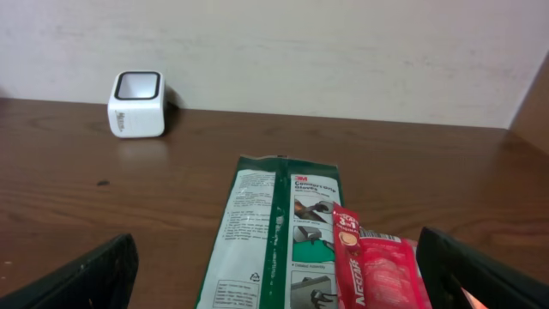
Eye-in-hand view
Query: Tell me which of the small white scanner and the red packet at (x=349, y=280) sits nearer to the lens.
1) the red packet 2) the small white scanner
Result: 1)
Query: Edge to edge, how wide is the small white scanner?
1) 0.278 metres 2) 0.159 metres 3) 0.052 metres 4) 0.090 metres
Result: 4)
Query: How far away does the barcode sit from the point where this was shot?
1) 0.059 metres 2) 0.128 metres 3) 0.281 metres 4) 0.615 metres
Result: 3)
